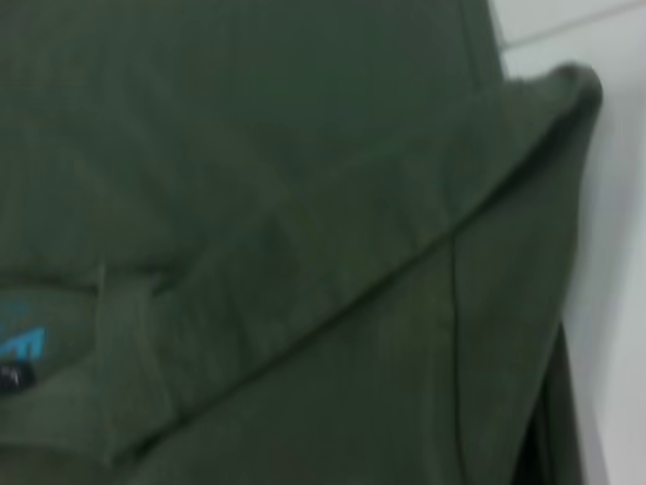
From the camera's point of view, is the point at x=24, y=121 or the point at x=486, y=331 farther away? The point at x=24, y=121
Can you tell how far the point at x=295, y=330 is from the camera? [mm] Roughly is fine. 313 mm
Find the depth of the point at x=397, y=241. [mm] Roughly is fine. 312 mm
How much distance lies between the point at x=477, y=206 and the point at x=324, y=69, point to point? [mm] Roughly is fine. 103 mm
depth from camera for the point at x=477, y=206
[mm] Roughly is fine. 306 mm
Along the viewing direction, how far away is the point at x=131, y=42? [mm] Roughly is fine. 438 mm
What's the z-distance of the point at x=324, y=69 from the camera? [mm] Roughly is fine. 369 mm
